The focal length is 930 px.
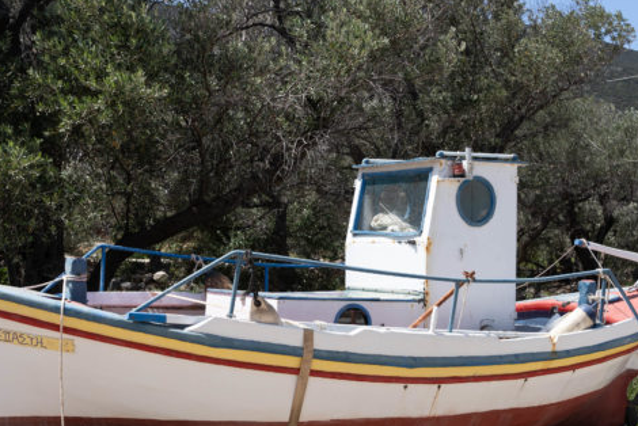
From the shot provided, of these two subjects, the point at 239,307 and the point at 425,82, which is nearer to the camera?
the point at 239,307

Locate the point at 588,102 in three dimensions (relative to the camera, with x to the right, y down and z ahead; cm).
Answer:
(568, -232, 1972)

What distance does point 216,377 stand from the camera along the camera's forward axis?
526cm

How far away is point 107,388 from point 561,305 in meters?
4.69

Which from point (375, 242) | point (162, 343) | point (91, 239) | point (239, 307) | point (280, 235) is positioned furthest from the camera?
point (280, 235)

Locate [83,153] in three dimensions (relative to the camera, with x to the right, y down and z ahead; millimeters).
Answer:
(-2255, -563, 8887)

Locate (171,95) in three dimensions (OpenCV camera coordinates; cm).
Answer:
(-141, -112, 893)

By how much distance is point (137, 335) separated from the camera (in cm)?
505

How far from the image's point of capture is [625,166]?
66.5 feet

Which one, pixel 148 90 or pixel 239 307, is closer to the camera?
pixel 239 307

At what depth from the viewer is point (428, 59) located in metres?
13.0

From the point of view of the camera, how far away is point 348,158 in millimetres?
13786

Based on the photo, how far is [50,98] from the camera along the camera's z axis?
8.41 m

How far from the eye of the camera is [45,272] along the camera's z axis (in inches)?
371

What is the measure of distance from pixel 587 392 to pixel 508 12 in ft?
29.8

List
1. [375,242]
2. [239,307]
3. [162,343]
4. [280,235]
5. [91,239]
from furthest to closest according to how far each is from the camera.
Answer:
[280,235] → [91,239] → [375,242] → [239,307] → [162,343]

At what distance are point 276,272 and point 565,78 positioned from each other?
18.5ft

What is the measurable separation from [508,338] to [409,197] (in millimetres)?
1650

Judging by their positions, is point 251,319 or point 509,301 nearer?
point 251,319

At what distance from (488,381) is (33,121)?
5.19 metres

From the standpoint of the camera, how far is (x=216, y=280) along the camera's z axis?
1209 centimetres

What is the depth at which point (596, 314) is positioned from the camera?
7578 mm

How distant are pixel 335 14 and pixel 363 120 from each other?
1.37 meters
